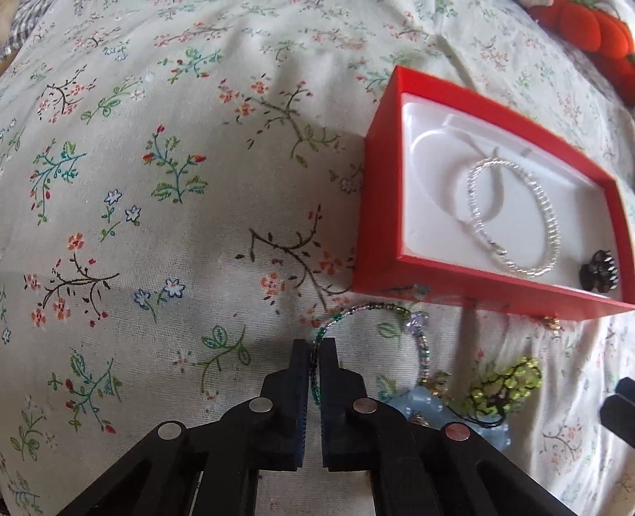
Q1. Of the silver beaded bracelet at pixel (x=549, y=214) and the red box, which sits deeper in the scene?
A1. the silver beaded bracelet

